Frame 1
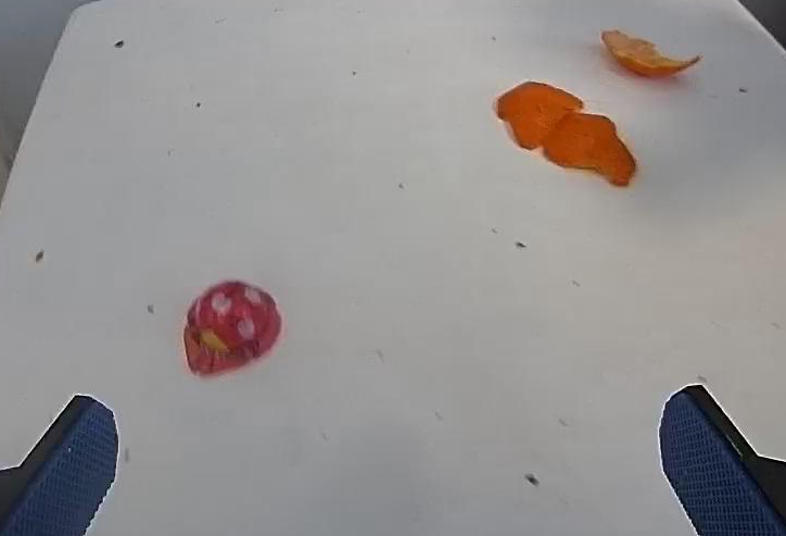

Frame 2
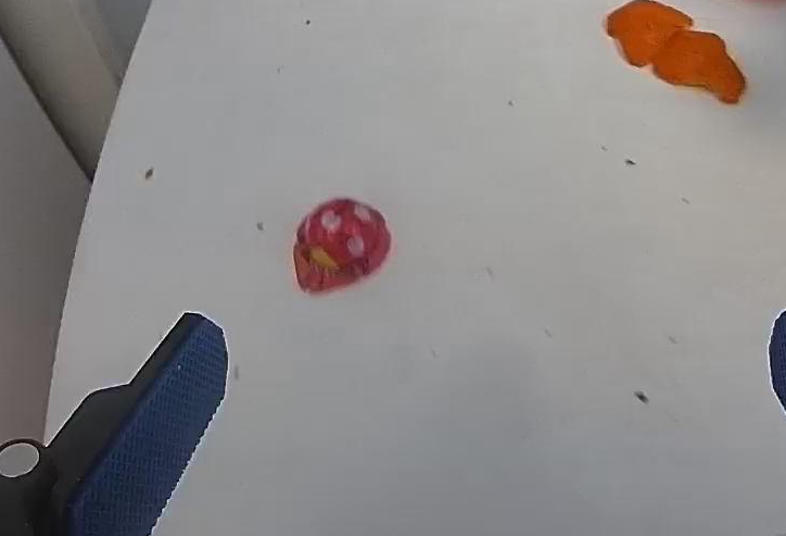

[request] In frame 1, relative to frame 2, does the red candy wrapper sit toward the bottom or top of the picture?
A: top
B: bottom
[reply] B: bottom
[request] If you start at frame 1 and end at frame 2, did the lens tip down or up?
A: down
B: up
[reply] A: down
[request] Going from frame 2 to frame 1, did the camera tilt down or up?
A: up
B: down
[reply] A: up
